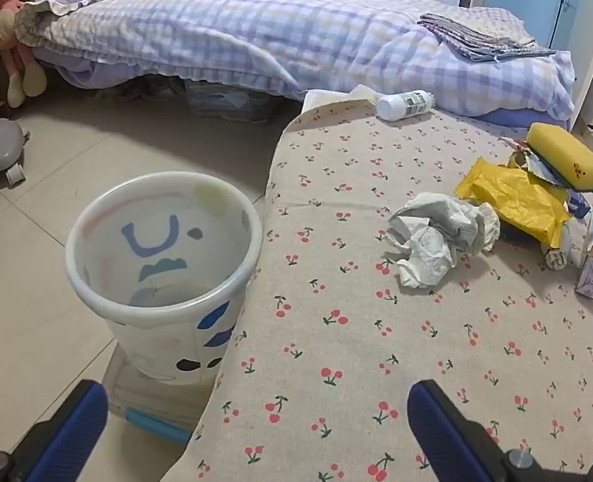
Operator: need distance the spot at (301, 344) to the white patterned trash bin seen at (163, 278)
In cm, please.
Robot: ~29.0 cm
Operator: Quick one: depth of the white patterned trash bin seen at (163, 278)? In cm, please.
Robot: Somewhere near 46.3 cm.
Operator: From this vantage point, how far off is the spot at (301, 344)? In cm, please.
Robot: About 23.9 cm.
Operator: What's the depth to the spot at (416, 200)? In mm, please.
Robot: Its depth is about 294 mm.
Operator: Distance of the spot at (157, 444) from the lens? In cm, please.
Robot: I'd say 43.7 cm.
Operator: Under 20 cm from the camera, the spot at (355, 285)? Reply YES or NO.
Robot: NO
